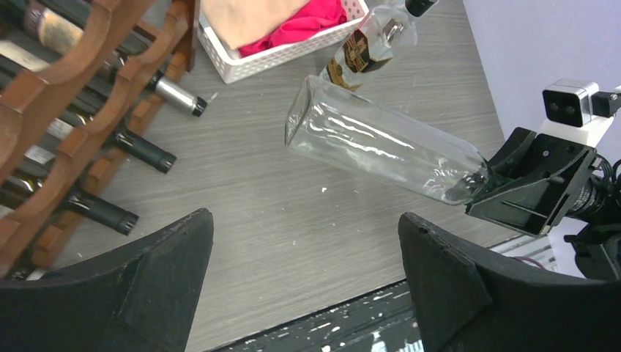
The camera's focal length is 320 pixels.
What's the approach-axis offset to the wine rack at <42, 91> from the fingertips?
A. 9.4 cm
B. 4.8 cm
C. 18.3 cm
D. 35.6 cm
A
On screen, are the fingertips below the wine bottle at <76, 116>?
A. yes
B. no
A
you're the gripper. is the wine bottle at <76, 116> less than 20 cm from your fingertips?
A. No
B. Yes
A
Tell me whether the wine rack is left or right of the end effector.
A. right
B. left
B
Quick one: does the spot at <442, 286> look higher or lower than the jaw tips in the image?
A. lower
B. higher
A
